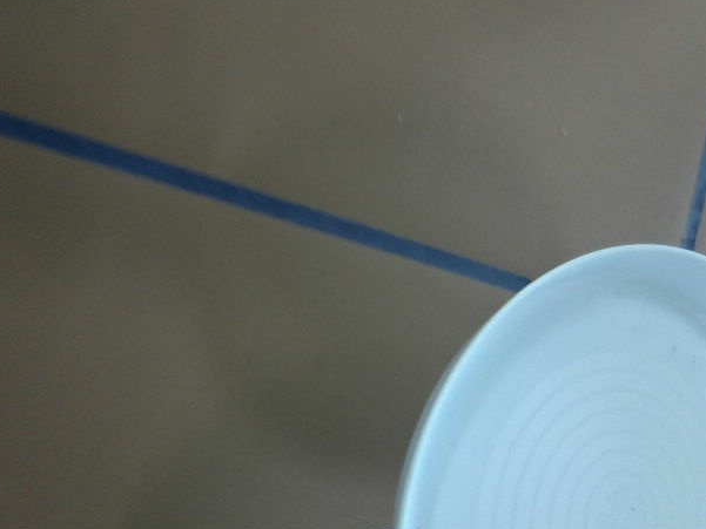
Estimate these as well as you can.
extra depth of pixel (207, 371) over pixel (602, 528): 51 millimeters
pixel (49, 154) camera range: 215 millimeters
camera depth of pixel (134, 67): 224 millimeters
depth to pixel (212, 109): 234 millimeters
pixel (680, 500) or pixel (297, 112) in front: pixel (680, 500)
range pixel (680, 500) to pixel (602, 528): 36 millimeters
